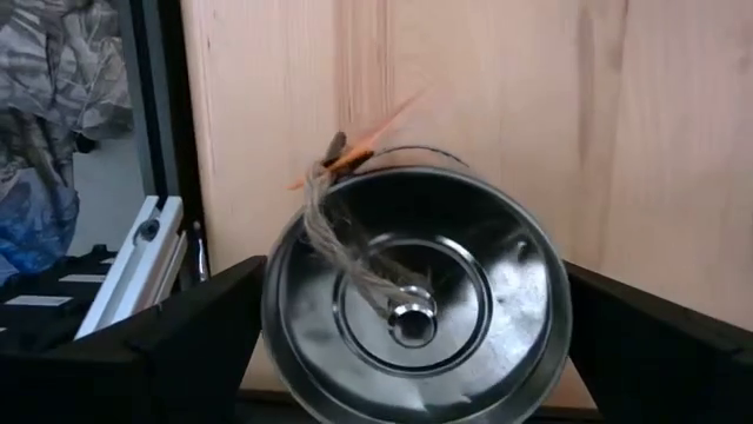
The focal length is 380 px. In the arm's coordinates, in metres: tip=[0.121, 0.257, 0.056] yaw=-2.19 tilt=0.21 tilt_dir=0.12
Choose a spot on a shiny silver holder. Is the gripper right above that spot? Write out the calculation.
Shiny silver holder: at (414, 293)
Going straight down, the gripper lands at: (411, 275)
Error right in the picture ≈ 0.003 m
Error up in the picture ≈ 0.007 m (measured parallel to the ground, though from here the point appears below the landing spot)
Picture right, in the arm's axes = (cos(yaw), sin(yaw)) = (cos(-2.19), sin(-2.19)) = (-0.580, -0.814)
Picture up, in the arm's axes = (-sin(yaw), cos(yaw)) = (0.814, -0.580)
Move = error right × picture right + error up × picture up = 0.003 × (-0.580, -0.814) + 0.007 × (0.814, -0.580) = (0.004, -0.007) m
New position = tip + move = (0.121, 0.257) + (0.004, -0.007) = (0.125, 0.250) m
Length of the move = √(0.004² + (-0.007)²) = 0.008 m
Lined up (within 0.02 m)? 0.008 < 0.02, so yes
